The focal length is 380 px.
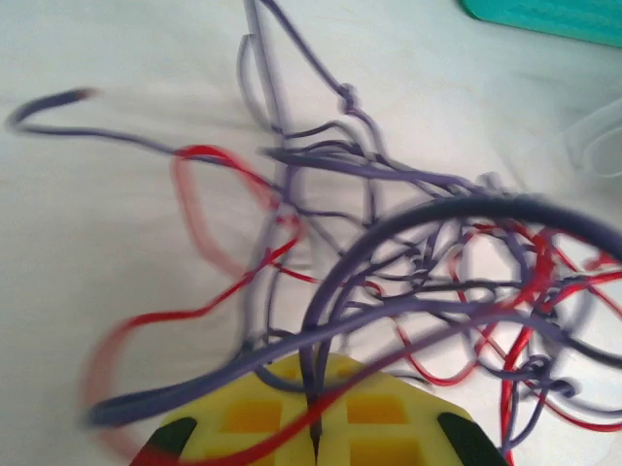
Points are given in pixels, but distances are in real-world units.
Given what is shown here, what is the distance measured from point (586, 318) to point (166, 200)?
0.217 metres

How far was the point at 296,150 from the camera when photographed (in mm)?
148

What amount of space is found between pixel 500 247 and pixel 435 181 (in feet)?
0.154

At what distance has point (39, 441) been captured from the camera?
10.4 cm

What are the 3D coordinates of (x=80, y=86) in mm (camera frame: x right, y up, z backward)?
(-74, 46, -121)

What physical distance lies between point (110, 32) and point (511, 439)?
0.749ft

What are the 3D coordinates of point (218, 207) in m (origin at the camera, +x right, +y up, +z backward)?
(-0.032, 0.009, -0.133)

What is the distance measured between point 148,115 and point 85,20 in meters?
0.036

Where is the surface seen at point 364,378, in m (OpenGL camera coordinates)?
(0.011, -0.029, -0.077)

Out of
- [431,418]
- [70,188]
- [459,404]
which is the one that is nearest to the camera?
[431,418]

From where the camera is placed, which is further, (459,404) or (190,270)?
(459,404)

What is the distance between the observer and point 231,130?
139mm

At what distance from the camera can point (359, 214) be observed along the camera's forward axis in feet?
0.509

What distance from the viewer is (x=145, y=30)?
0.131 m

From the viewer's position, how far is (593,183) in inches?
8.72

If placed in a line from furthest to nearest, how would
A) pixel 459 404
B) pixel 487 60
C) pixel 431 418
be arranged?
1. pixel 487 60
2. pixel 459 404
3. pixel 431 418

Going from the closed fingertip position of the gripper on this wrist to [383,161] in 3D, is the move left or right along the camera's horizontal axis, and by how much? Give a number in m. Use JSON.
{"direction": "right", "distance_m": 0.029}

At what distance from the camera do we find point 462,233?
0.174 m

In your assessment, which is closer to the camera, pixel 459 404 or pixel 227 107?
pixel 227 107

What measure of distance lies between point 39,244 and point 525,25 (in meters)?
0.248

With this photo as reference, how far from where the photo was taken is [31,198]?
111mm

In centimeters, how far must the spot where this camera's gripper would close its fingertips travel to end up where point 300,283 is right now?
5.0

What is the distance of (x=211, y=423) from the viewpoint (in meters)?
0.063

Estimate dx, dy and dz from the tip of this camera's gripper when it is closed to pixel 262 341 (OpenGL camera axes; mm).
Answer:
(-18, -3, -38)

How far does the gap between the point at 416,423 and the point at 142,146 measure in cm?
11.4

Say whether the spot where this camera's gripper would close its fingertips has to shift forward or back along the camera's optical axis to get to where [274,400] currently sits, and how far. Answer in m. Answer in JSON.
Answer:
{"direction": "back", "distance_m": 0.022}

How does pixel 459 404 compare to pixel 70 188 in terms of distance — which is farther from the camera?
pixel 459 404
